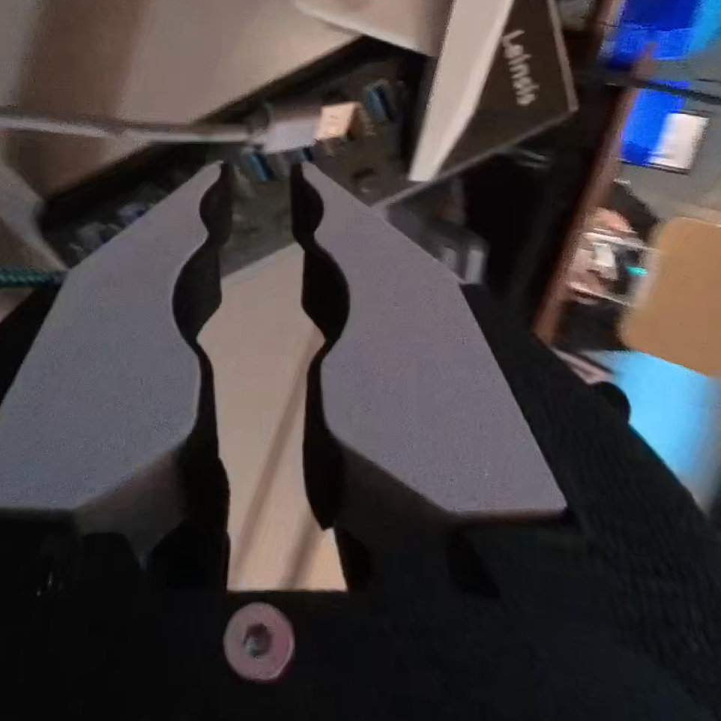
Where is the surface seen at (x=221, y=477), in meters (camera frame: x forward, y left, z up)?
(0.391, 0.089, -0.068)

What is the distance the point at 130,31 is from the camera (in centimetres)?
17.7

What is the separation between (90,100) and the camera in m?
0.175

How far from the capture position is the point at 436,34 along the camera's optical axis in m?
0.150

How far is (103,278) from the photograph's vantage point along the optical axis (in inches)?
3.58

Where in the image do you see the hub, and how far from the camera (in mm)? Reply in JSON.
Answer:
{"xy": [378, 127], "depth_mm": 175}

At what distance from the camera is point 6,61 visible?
14.1 cm

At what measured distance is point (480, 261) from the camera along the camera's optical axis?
0.516 m

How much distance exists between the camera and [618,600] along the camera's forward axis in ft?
0.222

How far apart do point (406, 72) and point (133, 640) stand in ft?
0.521

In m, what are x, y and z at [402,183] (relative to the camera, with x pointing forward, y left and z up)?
(0.188, -0.013, 0.057)

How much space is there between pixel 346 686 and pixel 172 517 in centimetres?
3.1

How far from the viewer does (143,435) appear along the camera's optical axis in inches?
2.86
